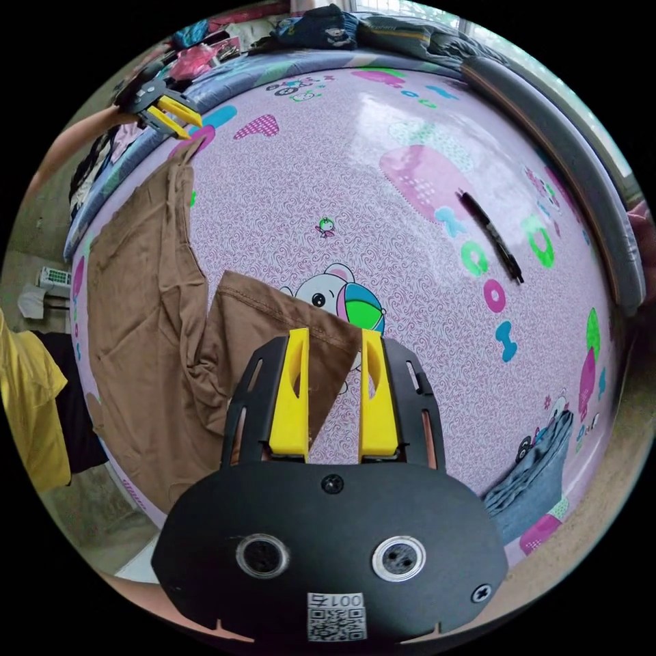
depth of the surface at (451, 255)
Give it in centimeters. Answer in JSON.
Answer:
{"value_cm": 21.2}
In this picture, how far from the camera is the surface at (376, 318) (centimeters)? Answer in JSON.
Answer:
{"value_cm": 21.7}
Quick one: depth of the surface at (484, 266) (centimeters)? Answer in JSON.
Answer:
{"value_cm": 20.8}
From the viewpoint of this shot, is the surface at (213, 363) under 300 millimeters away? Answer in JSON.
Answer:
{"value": true}
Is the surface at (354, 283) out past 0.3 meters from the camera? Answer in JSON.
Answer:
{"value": false}
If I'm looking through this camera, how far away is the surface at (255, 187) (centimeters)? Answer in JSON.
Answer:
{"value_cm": 22.7}
